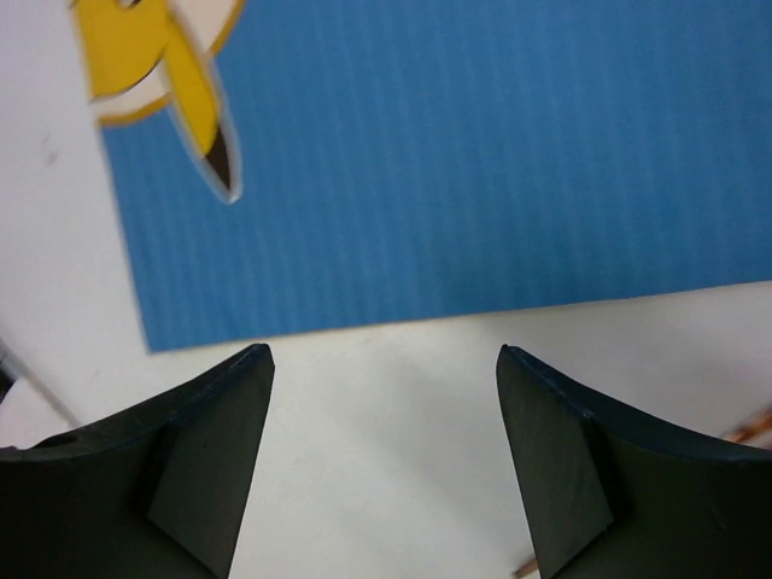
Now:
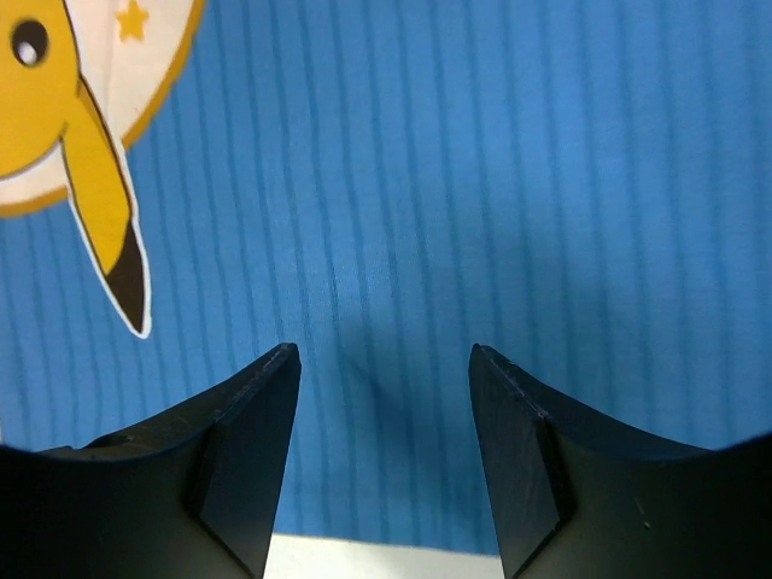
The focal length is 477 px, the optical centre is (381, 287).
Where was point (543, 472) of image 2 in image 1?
on the gripper
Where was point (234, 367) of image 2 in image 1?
[307, 212]
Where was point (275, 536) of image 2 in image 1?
[346, 338]
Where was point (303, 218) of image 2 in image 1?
[349, 93]
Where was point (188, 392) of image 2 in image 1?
[273, 238]
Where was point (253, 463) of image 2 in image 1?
on the gripper
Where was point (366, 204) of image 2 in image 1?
[395, 75]
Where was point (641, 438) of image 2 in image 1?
on the gripper
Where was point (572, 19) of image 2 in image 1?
out of view
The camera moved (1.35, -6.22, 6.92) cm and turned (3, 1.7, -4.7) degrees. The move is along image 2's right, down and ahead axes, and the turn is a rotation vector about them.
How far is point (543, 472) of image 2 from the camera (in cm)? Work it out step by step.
Match in image 1: it moves with the camera, so can't triangulate
Depth: about 7.7 cm
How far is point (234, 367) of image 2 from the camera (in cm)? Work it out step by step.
Match in image 1: (307, 212)
Lens distortion: small
Corrected for the turn = (307, 212) rotated by (-3, -1.7, 4.7) degrees = (298, 231)
Shift in y = 231 - 367 = -136 px
Pixels from centre = 231 - 287 = -56 px
Depth = (focal length * move down - pixels from centre * move ahead) / shift = (477 * (-6.22) - (-56) * 6.92) / (-136) = (-2966.94 - (-387.52)) / (-136) = -2579.42 / (-136) = 19.0 cm
